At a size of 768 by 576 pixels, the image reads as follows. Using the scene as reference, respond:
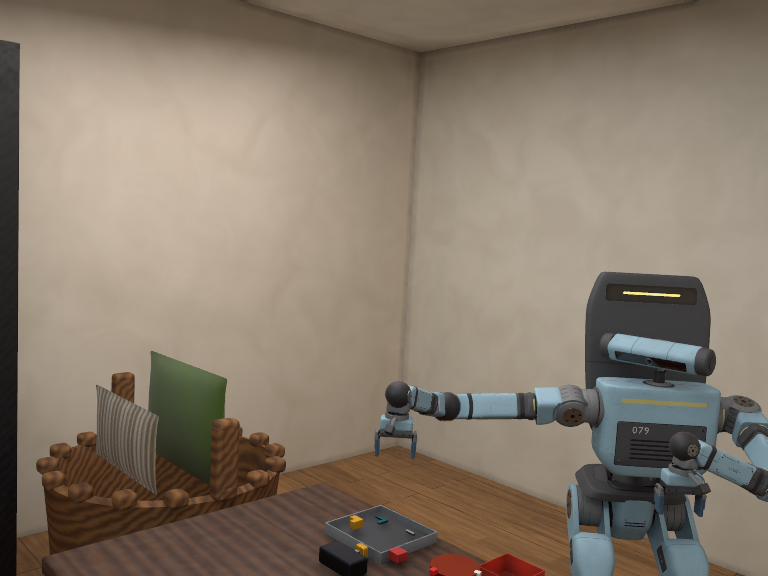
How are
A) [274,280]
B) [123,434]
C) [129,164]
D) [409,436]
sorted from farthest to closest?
1. [274,280]
2. [129,164]
3. [123,434]
4. [409,436]

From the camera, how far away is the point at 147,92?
402.1 cm

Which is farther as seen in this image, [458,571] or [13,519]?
[13,519]

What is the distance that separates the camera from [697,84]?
3918 millimetres

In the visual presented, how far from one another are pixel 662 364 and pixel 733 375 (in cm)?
180.6

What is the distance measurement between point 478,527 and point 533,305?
4.778ft

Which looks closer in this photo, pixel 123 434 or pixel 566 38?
pixel 123 434

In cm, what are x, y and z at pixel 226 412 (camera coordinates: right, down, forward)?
(-100.7, 79.6, 458.8)

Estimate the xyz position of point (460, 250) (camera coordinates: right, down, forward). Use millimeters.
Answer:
(553, -271, 5187)

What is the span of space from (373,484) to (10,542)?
2.250 metres

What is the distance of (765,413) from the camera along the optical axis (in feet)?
12.153

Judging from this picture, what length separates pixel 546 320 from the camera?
15.306 feet

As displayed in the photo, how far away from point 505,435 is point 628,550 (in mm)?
1148

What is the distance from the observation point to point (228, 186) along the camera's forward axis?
4430 millimetres

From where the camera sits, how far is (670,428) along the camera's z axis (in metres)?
2.345

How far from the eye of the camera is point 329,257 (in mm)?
5032

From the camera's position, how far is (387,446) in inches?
221.37

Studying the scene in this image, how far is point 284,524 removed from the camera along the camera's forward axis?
2.299 m

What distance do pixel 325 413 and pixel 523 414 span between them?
9.627 feet

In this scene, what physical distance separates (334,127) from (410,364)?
1.899 meters

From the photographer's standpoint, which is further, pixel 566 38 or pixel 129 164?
pixel 566 38

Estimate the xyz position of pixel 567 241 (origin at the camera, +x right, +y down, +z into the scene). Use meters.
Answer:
(1.160, -0.294, 4.536)

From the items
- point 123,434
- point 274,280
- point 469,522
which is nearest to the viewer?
point 123,434
